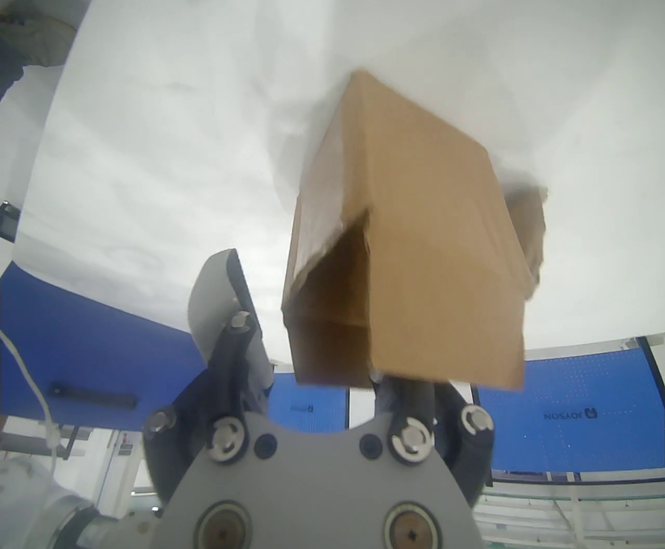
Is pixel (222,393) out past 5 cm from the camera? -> yep
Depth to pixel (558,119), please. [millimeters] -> ~108 mm
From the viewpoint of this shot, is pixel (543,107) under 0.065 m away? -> nope
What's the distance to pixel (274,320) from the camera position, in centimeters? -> ~39.7 cm
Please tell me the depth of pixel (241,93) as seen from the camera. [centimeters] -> ~11.2 cm
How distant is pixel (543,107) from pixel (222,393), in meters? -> ~0.174 m
